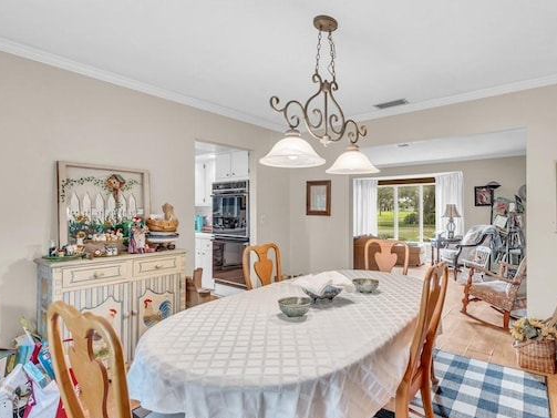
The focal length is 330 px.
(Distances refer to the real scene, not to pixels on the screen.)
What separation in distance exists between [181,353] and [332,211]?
334cm

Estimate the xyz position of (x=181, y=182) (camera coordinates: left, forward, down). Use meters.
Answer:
(0.99, 3.40, -0.27)

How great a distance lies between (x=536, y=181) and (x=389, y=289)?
186 cm

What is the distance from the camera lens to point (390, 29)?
2064 mm

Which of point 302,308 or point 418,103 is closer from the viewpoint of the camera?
point 302,308

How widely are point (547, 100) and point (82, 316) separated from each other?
364 centimetres

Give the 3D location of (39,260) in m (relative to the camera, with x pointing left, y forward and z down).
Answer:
(1.72, 2.43, 0.37)

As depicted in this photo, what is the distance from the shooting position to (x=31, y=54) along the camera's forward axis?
2.44 metres

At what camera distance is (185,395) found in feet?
3.53

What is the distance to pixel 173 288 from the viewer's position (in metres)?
2.94

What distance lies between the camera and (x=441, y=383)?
2385 millimetres

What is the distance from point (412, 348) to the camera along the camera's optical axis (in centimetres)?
140

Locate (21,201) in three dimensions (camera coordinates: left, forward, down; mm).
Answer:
(1838, 2432, -55)

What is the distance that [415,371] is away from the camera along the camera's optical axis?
1602mm

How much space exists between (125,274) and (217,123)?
1925mm

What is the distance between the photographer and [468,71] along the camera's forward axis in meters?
2.68

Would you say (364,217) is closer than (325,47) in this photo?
No

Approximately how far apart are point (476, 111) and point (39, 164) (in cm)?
382

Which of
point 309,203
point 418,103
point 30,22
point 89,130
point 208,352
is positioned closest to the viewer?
point 208,352

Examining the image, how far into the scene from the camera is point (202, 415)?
41.2 inches

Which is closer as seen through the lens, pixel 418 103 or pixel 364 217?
pixel 418 103

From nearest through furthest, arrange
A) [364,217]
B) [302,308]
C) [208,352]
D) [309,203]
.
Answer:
[208,352], [302,308], [309,203], [364,217]

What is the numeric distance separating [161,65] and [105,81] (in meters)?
0.55
